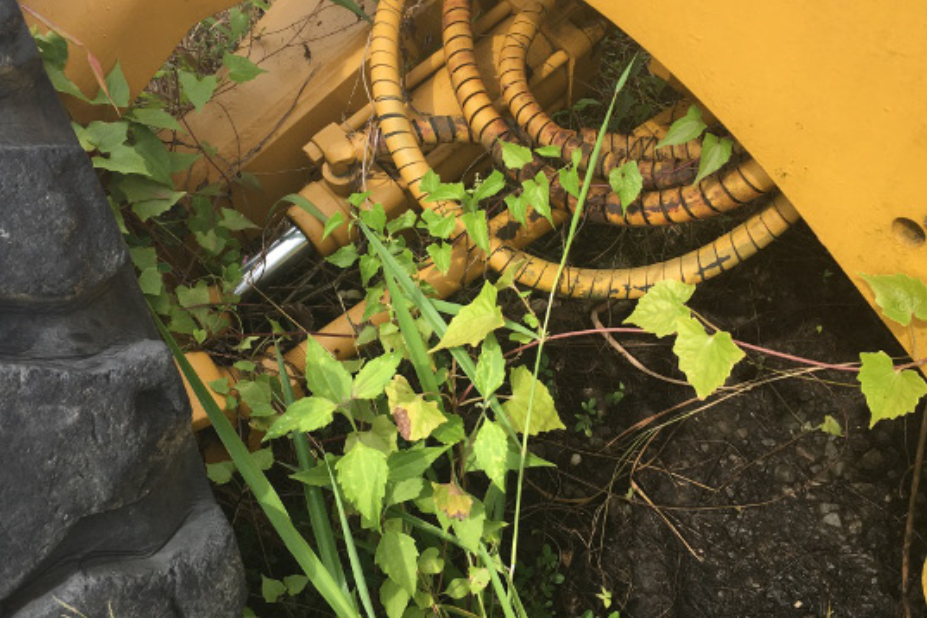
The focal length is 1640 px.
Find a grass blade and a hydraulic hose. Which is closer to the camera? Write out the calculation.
Grass blade: pixel (551, 301), depth ≈ 166.7 cm
Hydraulic hose: pixel (503, 130), depth ≈ 189.3 cm
Comparison: 166.7 < 189.3
Closer: grass blade
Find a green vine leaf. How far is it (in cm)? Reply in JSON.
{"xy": [903, 297], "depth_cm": 151.4}
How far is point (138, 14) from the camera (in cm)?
179.3
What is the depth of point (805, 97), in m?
1.51
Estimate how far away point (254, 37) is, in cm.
213.1
